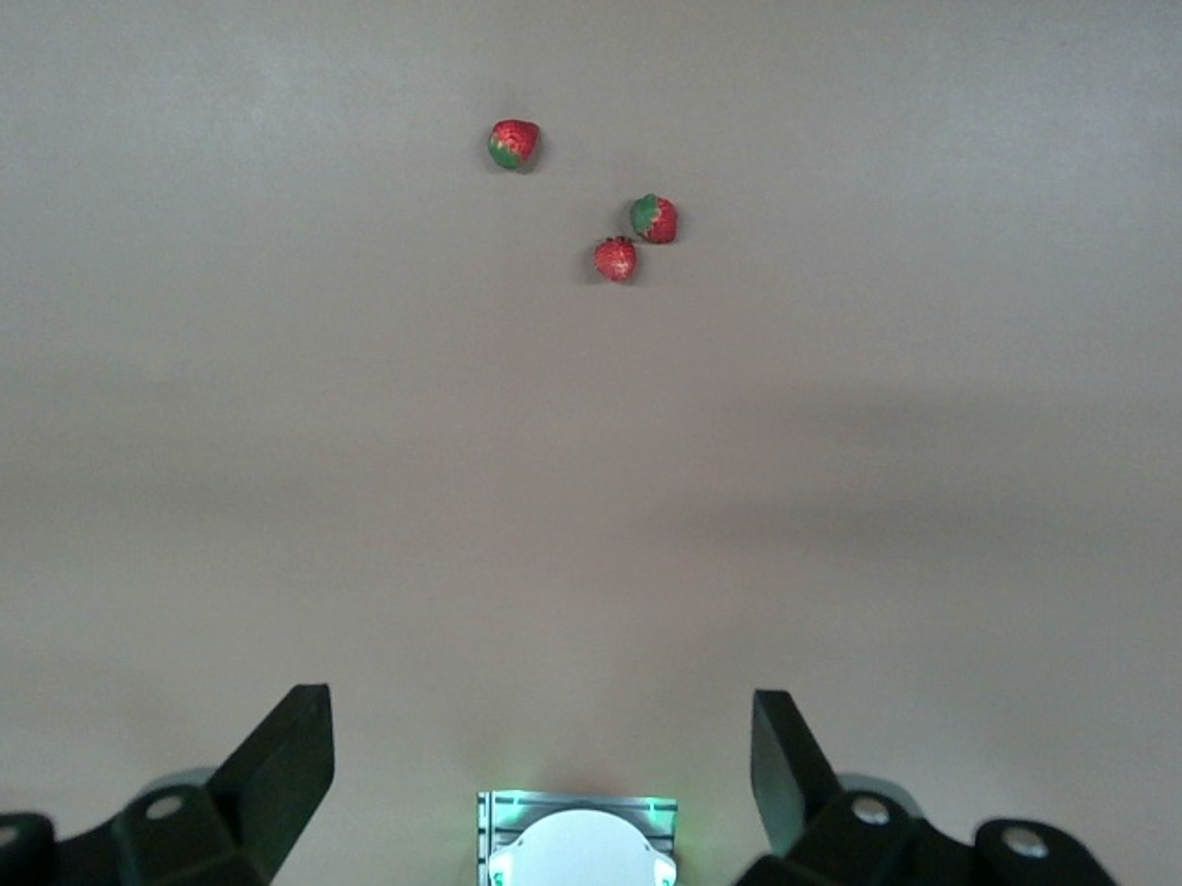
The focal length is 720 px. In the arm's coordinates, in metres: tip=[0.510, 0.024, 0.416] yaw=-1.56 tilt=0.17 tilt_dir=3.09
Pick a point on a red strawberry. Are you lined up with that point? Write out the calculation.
Red strawberry: pixel (514, 137)
Going straight down, the gripper lands at: (582, 371)
Gap right in the image ~ -0.044 m
Gap up in the image ~ 0.169 m
Image right, in the arm's axes = (cos(yaw), sin(yaw)) = (cos(-1.56), sin(-1.56)) = (0.011, -1.000)
Image up, in the arm's axes = (-sin(yaw), cos(yaw)) = (1.000, 0.011)
Move = gap right * image right + gap up * image up = -0.044 * (0.011, -1.000) + 0.169 * (1.000, 0.011) = (0.169, 0.046) m
New position = tip + move = (0.510, 0.024) + (0.169, 0.046) = (0.679, 0.070) m
Distance to move = sqrt(0.169**2 + 0.046**2) = 0.175 m
Lined up (within 0.02 m)? 0.175 >= 0.02, so no
